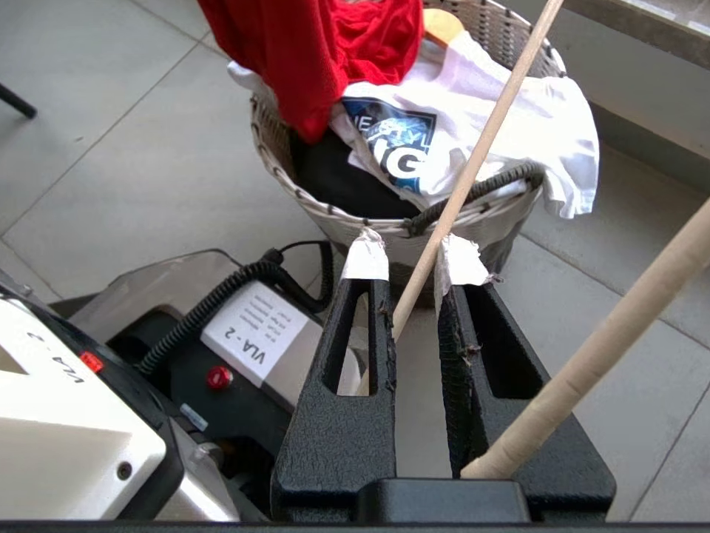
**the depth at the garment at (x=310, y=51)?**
About 44.9 cm.

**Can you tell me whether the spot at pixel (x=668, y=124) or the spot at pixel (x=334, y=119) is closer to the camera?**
The spot at pixel (x=334, y=119).

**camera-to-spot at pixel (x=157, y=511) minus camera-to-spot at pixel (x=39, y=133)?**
About -82.0 cm.

